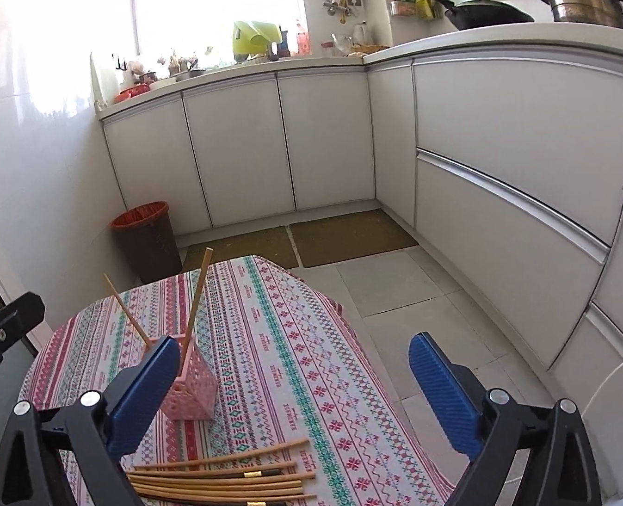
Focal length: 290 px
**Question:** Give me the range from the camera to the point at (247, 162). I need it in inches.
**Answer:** It's roughly 46.3 inches from the lens.

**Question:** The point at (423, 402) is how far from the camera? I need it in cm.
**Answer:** 55.3 centimeters from the camera.

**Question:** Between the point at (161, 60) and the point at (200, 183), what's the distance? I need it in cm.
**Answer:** About 96.4 centimeters.

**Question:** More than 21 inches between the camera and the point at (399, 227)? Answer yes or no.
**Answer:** yes

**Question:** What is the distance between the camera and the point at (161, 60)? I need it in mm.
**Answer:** About 1257 millimeters from the camera.

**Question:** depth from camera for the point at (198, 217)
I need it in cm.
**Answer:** Approximately 125.2 centimeters.

